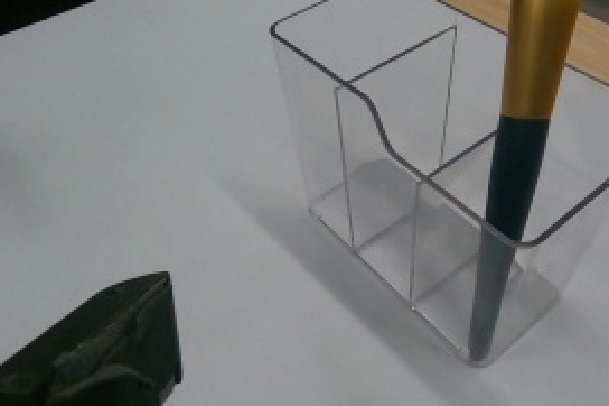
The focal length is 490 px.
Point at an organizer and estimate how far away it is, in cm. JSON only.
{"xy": [390, 66], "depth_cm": 17.6}
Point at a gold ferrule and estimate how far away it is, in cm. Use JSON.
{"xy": [529, 75], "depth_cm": 15.0}
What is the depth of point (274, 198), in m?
0.27
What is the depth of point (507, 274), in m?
0.15
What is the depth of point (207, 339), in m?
0.22
